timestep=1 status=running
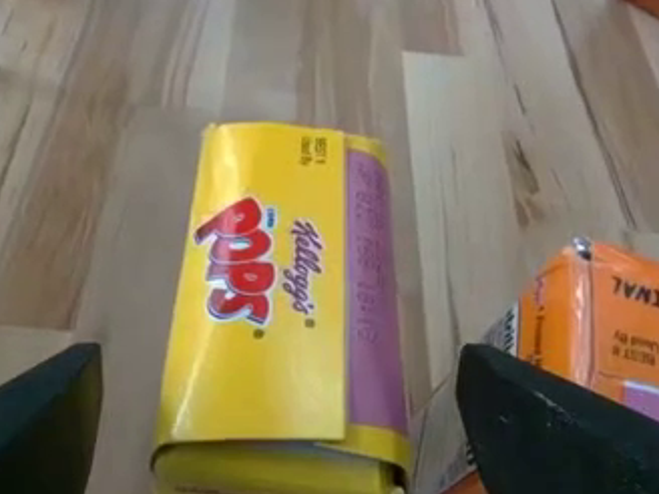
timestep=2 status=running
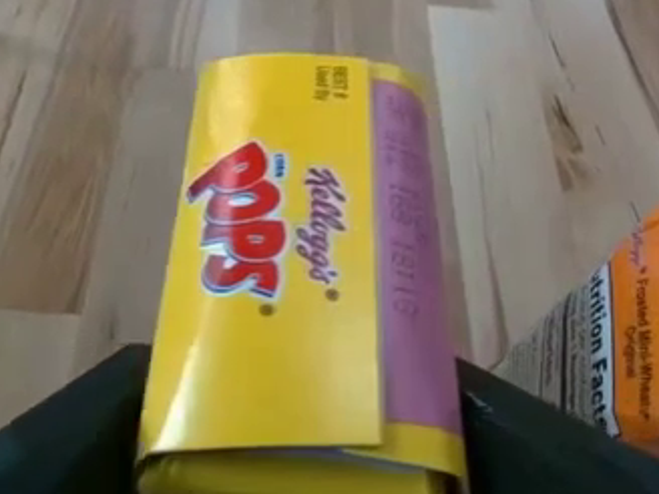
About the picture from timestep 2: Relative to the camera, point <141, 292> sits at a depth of 218 mm.
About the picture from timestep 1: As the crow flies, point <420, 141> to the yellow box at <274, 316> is 222 mm.
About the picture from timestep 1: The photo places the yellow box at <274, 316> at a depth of 106 mm.
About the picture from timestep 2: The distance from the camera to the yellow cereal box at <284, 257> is 84 mm.
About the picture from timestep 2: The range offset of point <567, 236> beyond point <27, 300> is 51 mm.
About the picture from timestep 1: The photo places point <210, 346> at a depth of 103 mm.
